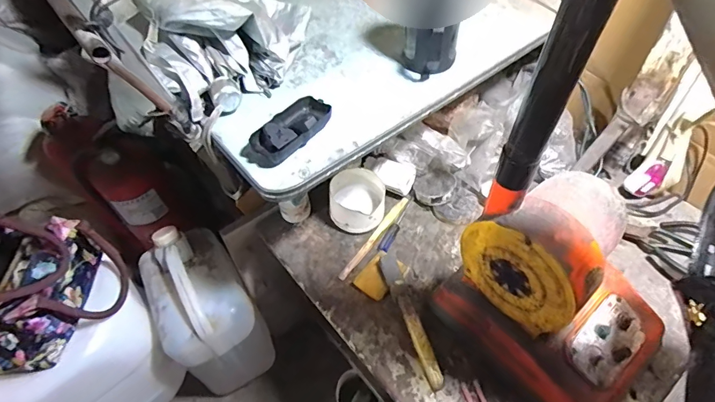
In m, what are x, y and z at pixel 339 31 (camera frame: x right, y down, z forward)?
(-0.030, -0.286, 0.706)

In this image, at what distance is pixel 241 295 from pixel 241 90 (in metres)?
0.362

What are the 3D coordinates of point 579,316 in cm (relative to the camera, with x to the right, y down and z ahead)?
(25.4, 13.2, 47.9)

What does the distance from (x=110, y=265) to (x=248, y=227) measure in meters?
0.286

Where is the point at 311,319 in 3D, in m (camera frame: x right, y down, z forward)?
(-0.103, 0.263, 0.927)

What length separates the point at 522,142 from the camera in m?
0.351

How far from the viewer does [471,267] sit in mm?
481

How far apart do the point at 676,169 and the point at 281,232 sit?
61.3 cm

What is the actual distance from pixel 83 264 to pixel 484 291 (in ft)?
1.985

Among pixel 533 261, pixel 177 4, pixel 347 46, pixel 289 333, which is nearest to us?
pixel 533 261

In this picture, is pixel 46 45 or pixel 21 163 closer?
pixel 21 163

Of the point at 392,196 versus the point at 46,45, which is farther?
the point at 46,45

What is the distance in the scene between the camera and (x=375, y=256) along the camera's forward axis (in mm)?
627

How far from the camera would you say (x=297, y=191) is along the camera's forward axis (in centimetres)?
48.8

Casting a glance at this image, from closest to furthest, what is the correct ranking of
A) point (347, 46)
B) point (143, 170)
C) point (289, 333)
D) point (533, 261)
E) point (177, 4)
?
point (533, 261) → point (177, 4) → point (347, 46) → point (143, 170) → point (289, 333)

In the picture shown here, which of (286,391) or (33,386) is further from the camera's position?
(286,391)

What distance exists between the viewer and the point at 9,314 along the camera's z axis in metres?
0.548

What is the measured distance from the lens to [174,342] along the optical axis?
2.222 feet

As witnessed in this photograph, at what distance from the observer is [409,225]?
0.674 m

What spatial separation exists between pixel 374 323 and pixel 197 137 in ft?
1.135

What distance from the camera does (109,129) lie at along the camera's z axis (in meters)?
0.739

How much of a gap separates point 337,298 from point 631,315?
0.365 meters

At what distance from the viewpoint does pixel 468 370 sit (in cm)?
52.5
